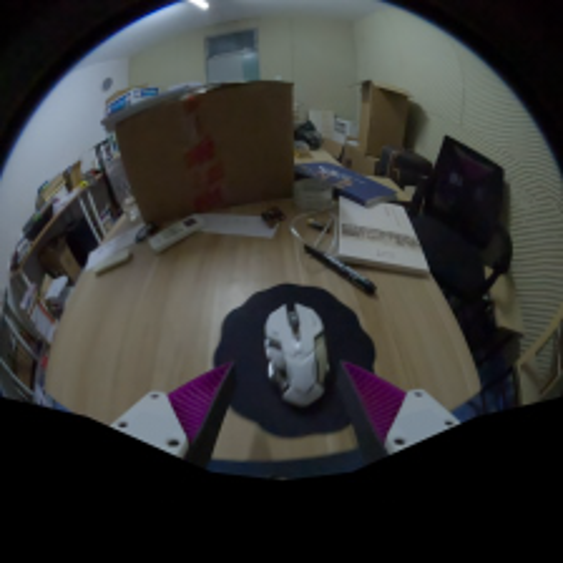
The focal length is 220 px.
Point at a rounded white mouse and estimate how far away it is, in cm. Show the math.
Pixel: (295, 348)
Opposite edges: (269, 359), (326, 351)
Size in the image = sqrt((326 - 269)**2 + (359 - 351)**2) = 58 px
Physical size ~ 6.1 cm
Distance = focal length * physical size / size in the image = 220 * 6.1 / 58 = 23.1 cm
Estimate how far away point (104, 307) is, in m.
0.317
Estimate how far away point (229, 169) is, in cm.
45.3
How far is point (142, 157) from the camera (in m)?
0.364
